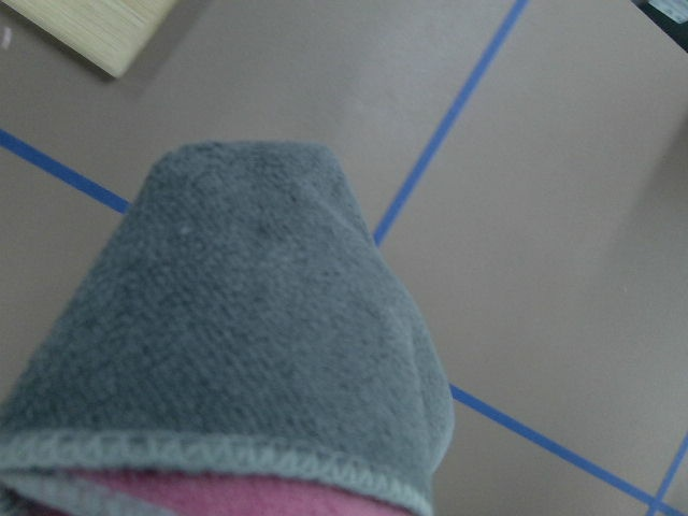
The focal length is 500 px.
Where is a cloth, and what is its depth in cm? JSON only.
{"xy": [240, 335], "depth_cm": 7.9}
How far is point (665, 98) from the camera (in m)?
0.479
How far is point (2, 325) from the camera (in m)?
0.343
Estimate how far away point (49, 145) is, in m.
0.344
